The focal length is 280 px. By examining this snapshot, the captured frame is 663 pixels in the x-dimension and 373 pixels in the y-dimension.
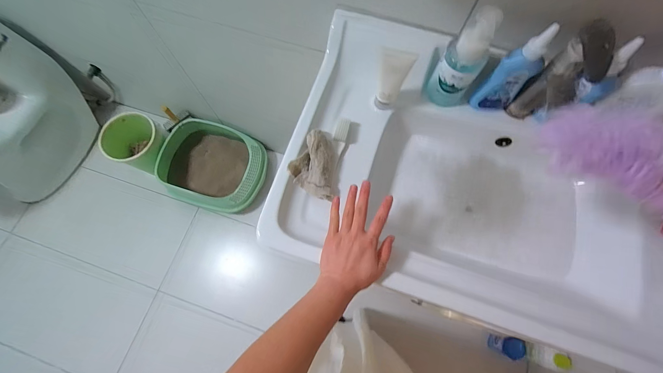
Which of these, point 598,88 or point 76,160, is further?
point 76,160

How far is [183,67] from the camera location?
986 mm

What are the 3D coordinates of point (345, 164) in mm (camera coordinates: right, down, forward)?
(26, -41, 533)

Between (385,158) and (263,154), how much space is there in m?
0.879

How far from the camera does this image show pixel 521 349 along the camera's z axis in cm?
111.0

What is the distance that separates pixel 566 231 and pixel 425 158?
30.8 cm

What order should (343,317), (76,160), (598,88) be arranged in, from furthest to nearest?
(76,160), (343,317), (598,88)

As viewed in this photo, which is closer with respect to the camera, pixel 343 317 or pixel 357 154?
pixel 357 154

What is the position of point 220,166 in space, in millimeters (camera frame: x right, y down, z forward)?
(-541, -100, 1368)

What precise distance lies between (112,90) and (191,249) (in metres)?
0.856

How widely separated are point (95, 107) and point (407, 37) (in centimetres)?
144.9

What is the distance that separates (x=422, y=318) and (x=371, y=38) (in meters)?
1.130

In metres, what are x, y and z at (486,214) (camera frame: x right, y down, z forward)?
(0.322, 0.058, 0.581)

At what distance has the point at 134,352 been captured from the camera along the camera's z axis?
3.761 feet

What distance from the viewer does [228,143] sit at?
136.6 centimetres

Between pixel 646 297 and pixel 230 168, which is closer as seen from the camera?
pixel 646 297

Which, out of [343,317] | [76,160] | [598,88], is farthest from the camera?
[76,160]

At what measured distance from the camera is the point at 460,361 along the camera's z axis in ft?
3.882

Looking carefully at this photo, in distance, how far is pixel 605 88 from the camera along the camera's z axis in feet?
1.448

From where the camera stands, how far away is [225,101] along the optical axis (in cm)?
123.9

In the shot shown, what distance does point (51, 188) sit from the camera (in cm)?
123.6

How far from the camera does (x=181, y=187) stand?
1283 millimetres

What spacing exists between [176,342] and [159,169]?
785mm
